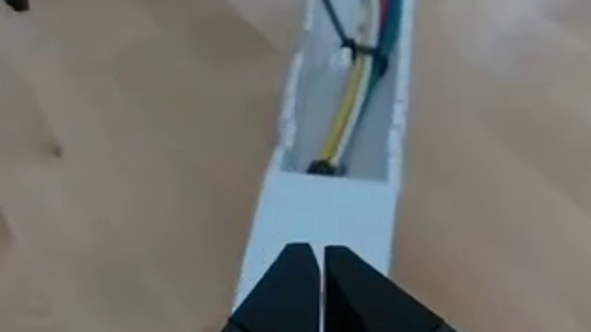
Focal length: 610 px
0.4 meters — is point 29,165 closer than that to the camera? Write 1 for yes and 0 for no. 1
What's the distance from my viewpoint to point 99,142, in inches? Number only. 12.6
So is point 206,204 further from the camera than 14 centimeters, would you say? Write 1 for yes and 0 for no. 1
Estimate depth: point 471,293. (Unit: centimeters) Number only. 26.9
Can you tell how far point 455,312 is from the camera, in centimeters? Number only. 26.4
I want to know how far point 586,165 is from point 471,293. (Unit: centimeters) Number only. 9.4
